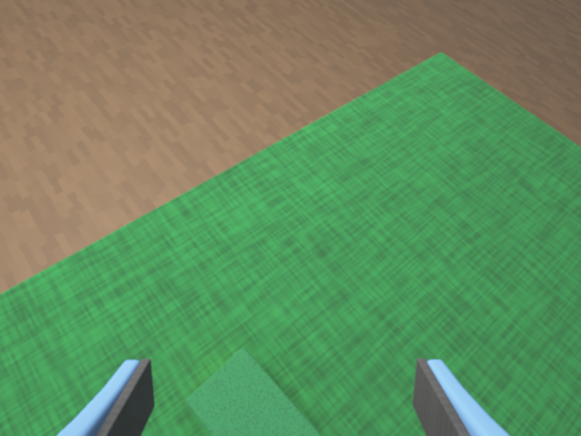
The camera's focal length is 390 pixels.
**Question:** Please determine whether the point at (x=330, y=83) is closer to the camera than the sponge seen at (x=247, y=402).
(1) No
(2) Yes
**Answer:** 1

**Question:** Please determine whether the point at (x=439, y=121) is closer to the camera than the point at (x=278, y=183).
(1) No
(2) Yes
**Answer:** 1

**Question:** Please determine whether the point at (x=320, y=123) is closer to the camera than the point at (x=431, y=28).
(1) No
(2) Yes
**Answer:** 2

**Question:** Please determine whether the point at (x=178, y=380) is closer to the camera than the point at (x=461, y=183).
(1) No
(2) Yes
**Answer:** 2

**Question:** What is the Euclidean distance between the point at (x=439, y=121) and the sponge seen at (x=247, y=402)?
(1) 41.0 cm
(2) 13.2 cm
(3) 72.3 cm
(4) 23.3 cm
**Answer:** 1

